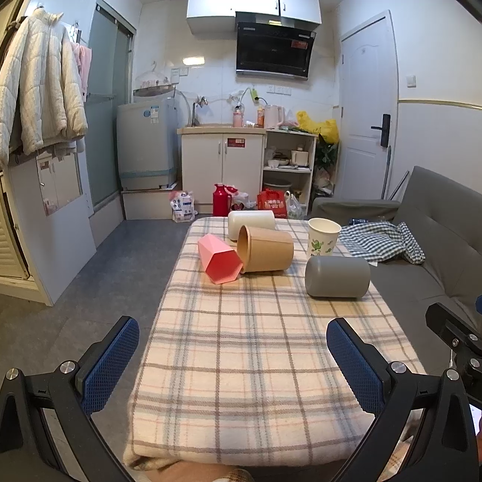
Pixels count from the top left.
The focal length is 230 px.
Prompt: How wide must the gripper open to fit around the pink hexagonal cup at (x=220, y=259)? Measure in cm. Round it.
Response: 6 cm

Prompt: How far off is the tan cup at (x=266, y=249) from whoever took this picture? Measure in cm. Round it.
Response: 39 cm

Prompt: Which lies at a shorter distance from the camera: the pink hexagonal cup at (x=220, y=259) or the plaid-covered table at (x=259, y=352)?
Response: The plaid-covered table

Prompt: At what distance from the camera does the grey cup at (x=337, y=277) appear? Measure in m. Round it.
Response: 0.34 m

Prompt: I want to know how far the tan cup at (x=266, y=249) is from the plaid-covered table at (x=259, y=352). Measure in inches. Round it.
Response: 7 in

